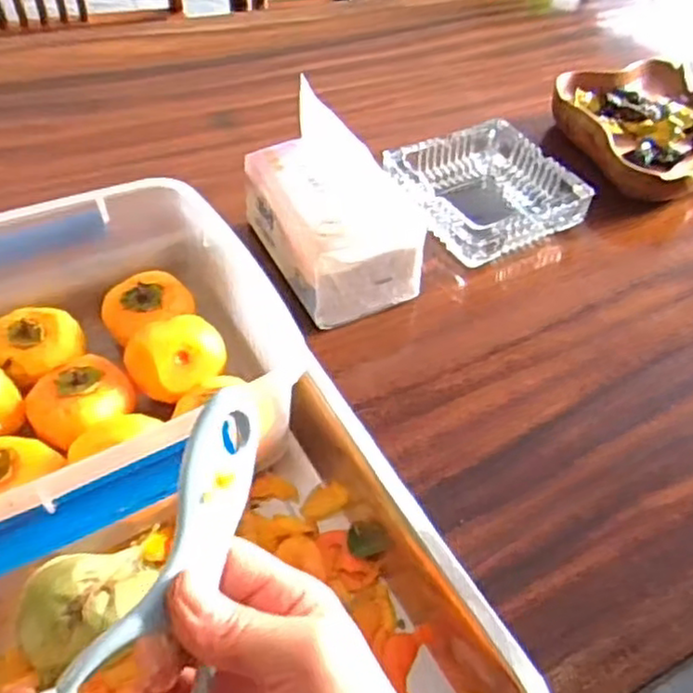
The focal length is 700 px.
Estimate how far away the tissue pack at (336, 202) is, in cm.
58.1
